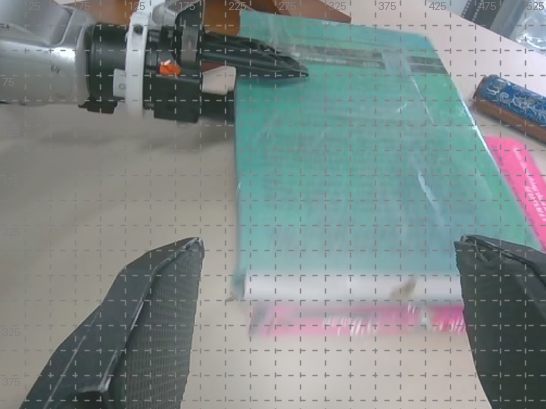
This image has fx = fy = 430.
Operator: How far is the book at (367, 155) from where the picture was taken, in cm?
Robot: 23.6 cm or so.
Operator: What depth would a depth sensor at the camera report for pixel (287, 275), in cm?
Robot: It's 18.5 cm away.
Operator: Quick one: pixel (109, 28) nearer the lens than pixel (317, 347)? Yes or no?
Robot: No
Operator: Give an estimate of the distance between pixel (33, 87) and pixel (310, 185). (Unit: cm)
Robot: Approximately 16.8 cm.
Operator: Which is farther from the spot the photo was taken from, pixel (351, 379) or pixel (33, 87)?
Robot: Pixel (33, 87) is deeper.
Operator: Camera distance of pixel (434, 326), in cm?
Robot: The depth is 22.3 cm.
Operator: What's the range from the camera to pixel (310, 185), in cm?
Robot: That's 21.8 cm.
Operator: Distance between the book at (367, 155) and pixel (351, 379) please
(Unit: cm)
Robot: roughly 11.8 cm
